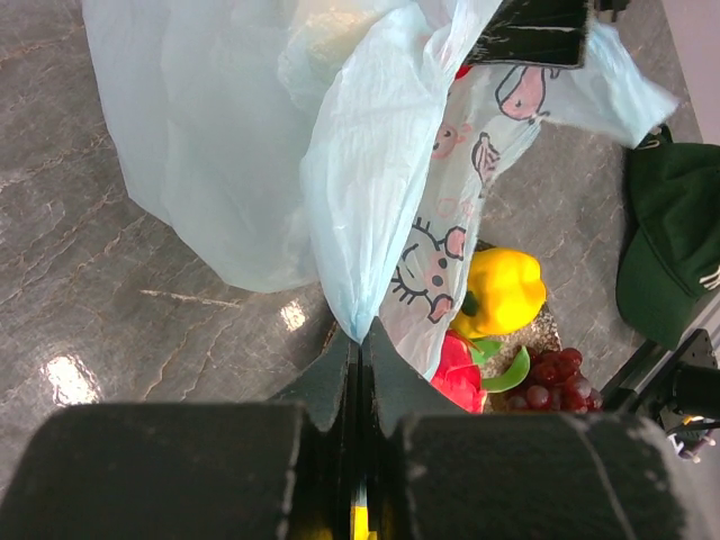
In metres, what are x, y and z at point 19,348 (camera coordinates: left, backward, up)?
(0.203, -0.255, -0.045)

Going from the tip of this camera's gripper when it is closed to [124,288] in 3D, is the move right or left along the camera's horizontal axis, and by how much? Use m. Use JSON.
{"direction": "left", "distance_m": 0.154}

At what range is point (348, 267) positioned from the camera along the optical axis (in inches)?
5.03

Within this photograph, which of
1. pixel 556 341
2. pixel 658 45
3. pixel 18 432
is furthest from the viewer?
pixel 658 45

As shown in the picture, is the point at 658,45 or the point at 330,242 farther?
the point at 658,45

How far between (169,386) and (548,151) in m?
0.43

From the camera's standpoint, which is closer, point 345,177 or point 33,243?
point 345,177

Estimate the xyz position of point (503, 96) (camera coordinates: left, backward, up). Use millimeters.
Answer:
(-95, -305, 122)

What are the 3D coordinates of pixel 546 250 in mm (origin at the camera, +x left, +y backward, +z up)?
(-194, -473, 23)

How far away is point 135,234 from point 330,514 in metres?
0.28

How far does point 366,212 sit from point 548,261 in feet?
1.29

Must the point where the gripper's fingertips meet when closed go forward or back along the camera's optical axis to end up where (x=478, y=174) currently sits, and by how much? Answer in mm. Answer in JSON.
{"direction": "forward", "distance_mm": 147}

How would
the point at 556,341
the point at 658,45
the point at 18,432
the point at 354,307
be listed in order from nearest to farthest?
the point at 354,307 → the point at 18,432 → the point at 556,341 → the point at 658,45

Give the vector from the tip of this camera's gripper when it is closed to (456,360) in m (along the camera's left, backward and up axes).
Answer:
(-0.059, -0.133, -0.039)

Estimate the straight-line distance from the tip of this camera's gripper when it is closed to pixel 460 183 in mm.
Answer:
173

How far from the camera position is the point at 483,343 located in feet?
1.30

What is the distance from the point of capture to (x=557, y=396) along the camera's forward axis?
374 mm

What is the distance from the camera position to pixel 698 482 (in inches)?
23.77

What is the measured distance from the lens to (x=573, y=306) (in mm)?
491

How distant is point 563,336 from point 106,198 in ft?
1.47

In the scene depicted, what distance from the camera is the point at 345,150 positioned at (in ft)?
0.46

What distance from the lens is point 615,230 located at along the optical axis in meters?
0.54

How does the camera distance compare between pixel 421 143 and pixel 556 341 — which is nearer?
pixel 421 143

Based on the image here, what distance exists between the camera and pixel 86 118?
275 millimetres

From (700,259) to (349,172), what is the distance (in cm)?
52.9

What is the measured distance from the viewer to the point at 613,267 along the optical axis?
0.53 m

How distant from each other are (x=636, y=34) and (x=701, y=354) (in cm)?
44.1
